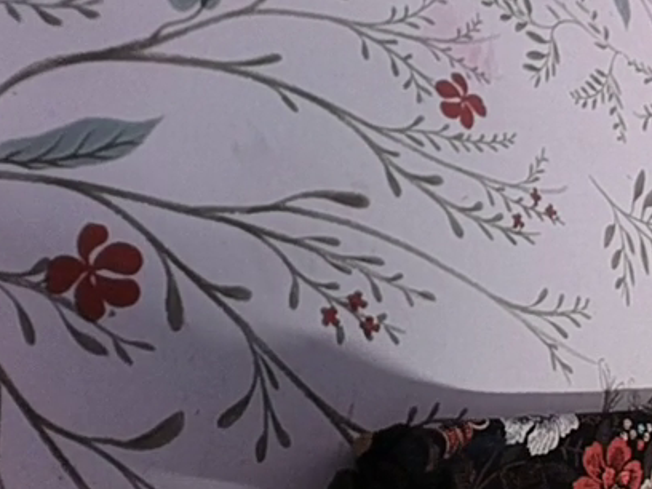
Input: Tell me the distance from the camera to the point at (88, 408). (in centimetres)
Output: 8.2
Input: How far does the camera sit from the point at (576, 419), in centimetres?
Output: 11.7
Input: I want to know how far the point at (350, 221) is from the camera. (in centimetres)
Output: 10.8
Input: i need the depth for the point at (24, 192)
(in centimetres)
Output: 8.2
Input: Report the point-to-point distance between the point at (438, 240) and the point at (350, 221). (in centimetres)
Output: 2.2
